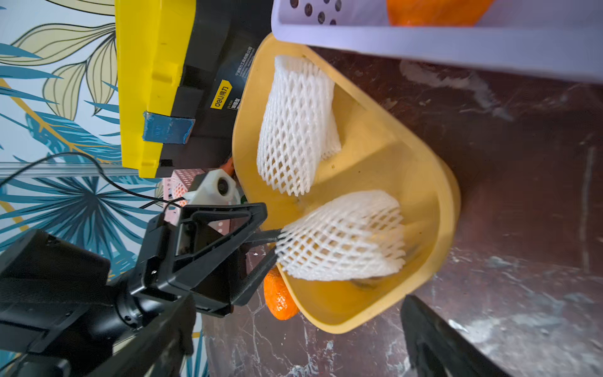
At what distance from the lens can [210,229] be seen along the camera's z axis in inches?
8.25

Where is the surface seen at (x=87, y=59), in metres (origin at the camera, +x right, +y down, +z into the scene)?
(-0.431, -0.242, 0.436)

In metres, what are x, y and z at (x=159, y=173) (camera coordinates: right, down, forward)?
(-0.263, -0.021, 0.408)

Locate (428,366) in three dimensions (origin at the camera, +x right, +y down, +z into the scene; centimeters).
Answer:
(5.0, 6.3, 8.0)

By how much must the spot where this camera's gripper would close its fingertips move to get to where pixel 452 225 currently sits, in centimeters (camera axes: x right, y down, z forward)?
(7.2, -3.3, 0.3)

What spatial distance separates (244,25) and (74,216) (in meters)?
0.826

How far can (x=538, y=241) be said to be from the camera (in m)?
0.122

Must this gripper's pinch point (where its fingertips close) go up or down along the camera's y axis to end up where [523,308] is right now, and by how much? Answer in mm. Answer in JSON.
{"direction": "down", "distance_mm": 19}

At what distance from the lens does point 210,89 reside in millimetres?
270

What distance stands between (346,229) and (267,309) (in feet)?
0.917

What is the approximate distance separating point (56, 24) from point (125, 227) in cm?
55.7

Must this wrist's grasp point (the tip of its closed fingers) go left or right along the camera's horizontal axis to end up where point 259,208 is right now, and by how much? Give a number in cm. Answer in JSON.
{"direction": "left", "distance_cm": 3.1}

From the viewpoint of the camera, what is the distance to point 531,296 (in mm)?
126

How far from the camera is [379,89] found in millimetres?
192

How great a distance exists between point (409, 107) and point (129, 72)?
0.893 ft

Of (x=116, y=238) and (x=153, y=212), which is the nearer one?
(x=116, y=238)

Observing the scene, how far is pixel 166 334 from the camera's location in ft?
0.251

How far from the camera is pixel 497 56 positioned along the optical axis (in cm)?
7.4

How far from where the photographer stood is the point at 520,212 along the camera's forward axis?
0.415 feet

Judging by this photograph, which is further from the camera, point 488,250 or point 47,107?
point 47,107

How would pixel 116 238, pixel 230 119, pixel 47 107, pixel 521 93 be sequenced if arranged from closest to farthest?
1. pixel 521 93
2. pixel 230 119
3. pixel 47 107
4. pixel 116 238

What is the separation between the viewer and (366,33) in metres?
0.110

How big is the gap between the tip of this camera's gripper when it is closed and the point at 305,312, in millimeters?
103

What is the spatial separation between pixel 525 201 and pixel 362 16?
186 millimetres

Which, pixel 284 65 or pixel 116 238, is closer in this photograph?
pixel 284 65

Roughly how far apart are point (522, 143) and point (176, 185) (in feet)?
1.999

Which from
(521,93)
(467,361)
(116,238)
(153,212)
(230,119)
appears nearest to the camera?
(467,361)
